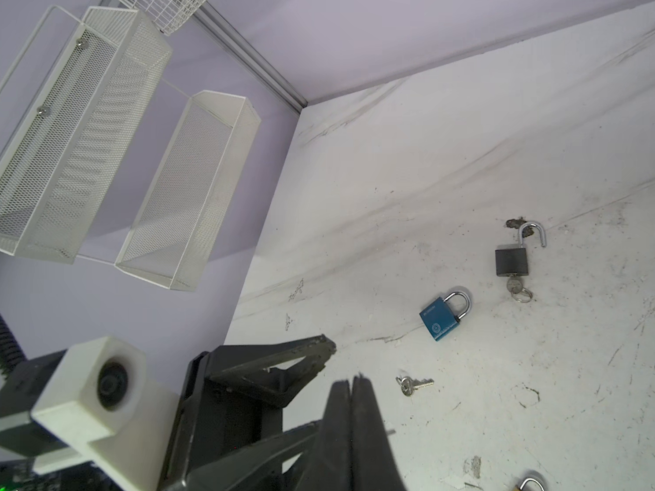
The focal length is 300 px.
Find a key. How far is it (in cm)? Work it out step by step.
Position in the image: (411, 385)
Opposite edges: (401, 387), (433, 384)
Span in the image = √((433 - 401)² + (387 - 384)²) = 32 px
Real span ≈ 4.0 cm
Distance = focal length × real span / span in the image = 300 × 4.0 / 32 = 37.5 cm
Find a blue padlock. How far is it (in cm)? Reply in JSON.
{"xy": [437, 315], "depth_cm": 36.3}
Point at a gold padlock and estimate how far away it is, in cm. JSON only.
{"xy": [525, 482], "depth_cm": 27.4}
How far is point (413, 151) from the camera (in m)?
0.491
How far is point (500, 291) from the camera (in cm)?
34.3
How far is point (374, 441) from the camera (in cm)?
6.8
